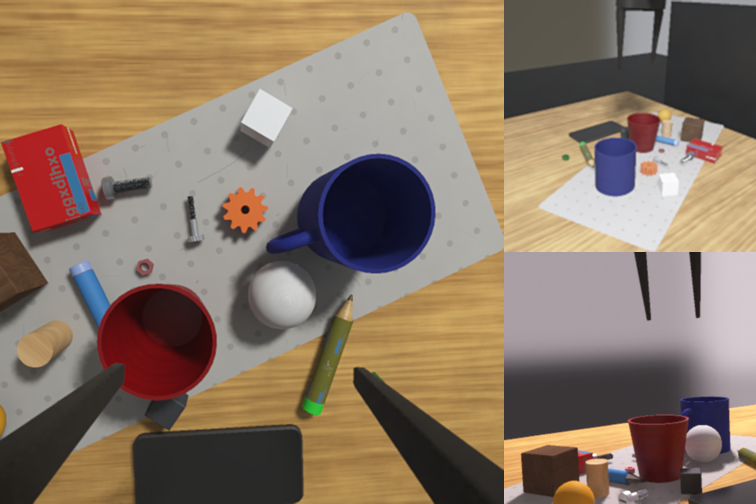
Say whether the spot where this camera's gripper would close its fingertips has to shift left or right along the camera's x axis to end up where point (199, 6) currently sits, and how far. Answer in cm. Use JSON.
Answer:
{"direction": "left", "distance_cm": 4.1}

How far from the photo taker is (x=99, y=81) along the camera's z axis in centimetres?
34.8

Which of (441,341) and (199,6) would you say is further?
(441,341)

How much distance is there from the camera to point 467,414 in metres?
0.388

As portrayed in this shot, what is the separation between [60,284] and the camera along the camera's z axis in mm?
357

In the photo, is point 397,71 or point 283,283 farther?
point 397,71

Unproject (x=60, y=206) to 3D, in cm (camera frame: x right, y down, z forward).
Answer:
(-15.4, -3.7, 32.7)

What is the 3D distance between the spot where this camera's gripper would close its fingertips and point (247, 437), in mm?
254

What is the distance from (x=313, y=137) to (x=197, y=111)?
0.343ft

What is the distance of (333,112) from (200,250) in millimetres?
171

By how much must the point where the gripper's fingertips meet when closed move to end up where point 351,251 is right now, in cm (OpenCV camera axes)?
(9.4, -4.5, 21.8)

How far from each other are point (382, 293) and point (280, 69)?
220 mm

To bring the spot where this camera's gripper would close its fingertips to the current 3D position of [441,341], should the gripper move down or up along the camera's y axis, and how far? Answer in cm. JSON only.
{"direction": "down", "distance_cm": 4.0}

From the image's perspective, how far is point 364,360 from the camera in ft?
1.241

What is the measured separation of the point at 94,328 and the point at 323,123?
0.896ft

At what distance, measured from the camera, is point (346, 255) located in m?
0.366

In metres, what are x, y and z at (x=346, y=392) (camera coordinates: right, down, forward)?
(0.088, 0.132, 0.379)

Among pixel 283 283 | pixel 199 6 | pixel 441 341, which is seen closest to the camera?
pixel 283 283

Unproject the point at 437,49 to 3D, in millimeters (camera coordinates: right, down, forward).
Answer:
(165, -181, 362)

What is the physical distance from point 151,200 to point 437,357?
30.1cm

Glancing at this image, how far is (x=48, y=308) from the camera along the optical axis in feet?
1.175

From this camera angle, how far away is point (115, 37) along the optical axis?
0.346 m

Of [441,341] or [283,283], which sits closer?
[283,283]

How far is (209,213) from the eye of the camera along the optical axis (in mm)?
360

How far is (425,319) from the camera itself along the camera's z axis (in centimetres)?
37.9

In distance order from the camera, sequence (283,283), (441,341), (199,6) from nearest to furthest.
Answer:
(283,283), (199,6), (441,341)

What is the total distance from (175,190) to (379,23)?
232 millimetres
